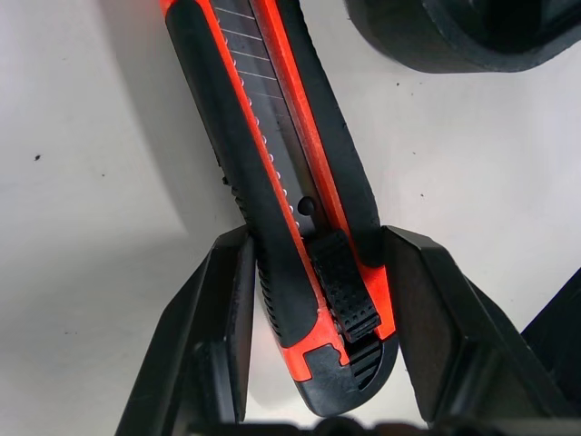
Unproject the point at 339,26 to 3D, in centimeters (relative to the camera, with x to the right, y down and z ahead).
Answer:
(1.3, -5.0, 9.2)

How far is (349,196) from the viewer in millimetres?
97

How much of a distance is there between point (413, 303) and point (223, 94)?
6.5 centimetres

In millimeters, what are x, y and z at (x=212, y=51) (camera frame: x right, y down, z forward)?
(-17, -37, 79)

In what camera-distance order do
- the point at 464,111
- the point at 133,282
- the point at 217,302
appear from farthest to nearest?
the point at 464,111
the point at 133,282
the point at 217,302

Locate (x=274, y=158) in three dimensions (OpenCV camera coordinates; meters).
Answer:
(-0.003, -0.015, 0.090)

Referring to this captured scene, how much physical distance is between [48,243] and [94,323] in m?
0.023

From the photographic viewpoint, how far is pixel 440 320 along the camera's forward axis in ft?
0.220

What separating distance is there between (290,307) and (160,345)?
0.038 m

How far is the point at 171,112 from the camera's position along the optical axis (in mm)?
83

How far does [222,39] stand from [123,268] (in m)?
0.060

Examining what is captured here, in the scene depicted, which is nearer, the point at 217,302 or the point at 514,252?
the point at 217,302

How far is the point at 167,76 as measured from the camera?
82 mm

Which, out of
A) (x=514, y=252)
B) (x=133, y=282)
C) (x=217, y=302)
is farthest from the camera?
(x=514, y=252)

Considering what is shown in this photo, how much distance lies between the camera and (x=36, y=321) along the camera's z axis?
0.086m

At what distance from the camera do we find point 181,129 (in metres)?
0.085

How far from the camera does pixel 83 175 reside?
0.271 ft

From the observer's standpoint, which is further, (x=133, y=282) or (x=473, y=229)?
(x=473, y=229)

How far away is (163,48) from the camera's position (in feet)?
0.264

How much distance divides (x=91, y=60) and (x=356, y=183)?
6.9 cm

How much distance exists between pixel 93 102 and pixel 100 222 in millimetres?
28

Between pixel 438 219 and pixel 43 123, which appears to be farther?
pixel 438 219

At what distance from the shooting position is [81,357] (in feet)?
0.300
